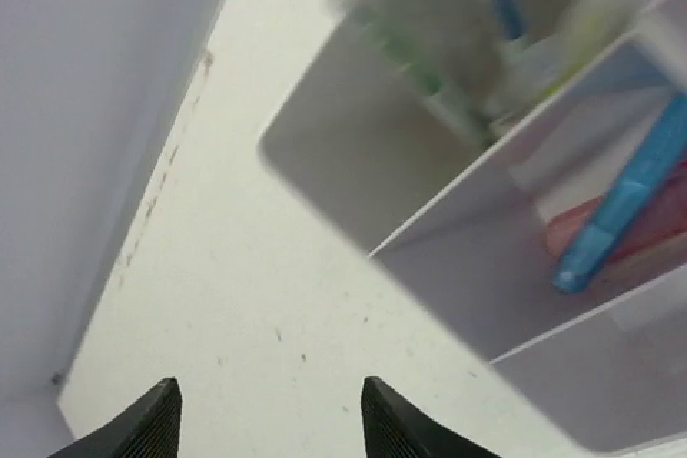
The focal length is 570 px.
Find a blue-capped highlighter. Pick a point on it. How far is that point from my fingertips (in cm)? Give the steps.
Where the fingertips would meet: pixel (272, 378), depth ≈ 14.9 cm
Blue-capped highlighter: pixel (681, 126), depth ≈ 18.7 cm
Ahead = object depth − fingertip depth = 18.7 − 14.9 = 3.8 cm
Right of the fingertips ≈ 13.7 cm
Down from the fingertips ≈ -8.0 cm
Straight-line distance = √(ahead² + right² + down²) = √(3.8² + 13.7² + (-8.0)²) = 16.3 cm
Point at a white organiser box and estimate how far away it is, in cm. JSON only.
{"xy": [620, 359], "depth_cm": 22.8}
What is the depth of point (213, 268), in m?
0.46
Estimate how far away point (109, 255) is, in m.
0.60
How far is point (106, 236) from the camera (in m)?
0.59
